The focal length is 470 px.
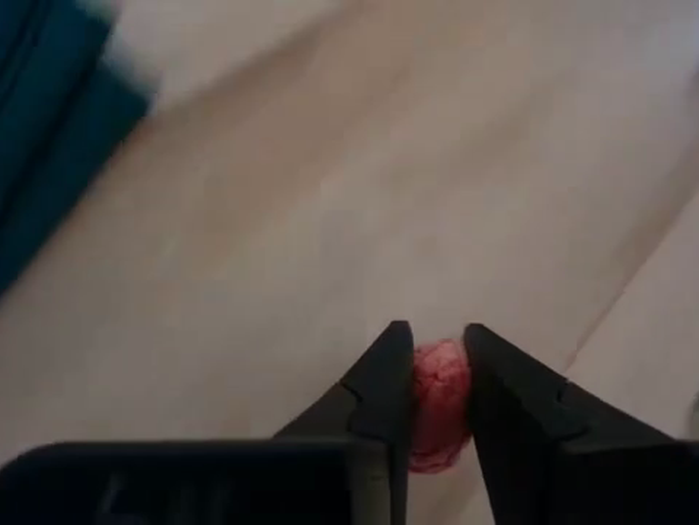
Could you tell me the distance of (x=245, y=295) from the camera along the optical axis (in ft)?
0.442

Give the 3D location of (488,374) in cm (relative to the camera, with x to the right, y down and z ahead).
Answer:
(2.4, 2.0, 8.0)

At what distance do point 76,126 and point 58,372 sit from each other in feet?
0.204

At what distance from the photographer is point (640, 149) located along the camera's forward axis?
182mm

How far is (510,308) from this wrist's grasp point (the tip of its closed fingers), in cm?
5.4

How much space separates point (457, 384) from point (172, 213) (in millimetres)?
91

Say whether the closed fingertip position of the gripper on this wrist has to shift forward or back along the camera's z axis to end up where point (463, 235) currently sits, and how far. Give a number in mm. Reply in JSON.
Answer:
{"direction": "forward", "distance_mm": 46}

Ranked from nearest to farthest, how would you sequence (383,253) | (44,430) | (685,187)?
1. (44,430)
2. (383,253)
3. (685,187)

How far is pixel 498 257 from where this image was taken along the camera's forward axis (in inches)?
6.09

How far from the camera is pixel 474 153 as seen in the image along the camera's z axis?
164mm

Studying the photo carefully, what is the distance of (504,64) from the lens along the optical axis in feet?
0.586

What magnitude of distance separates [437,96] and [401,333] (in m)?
0.103

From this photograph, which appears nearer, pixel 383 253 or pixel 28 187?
pixel 28 187

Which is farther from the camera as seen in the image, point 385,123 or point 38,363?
point 385,123

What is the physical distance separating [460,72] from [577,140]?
0.053 m

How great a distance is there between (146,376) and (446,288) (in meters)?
0.088

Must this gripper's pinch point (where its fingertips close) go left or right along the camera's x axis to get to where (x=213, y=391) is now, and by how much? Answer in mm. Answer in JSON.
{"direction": "left", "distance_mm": 56}

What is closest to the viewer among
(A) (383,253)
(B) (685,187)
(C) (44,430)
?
(C) (44,430)

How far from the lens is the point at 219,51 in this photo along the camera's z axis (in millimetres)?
155

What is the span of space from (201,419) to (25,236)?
2.42 inches

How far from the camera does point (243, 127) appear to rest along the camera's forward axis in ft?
0.488

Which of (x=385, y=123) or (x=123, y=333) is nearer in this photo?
(x=123, y=333)

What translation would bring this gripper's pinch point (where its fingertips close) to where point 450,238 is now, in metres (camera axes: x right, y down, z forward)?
(0.013, -0.028, 0.045)

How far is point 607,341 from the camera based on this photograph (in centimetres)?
15.5

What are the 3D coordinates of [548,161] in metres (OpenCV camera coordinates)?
(0.074, -0.038, 0.170)

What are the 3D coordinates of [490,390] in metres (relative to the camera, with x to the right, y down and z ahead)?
(0.025, 0.022, 0.080)

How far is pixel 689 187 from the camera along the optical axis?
0.600 ft
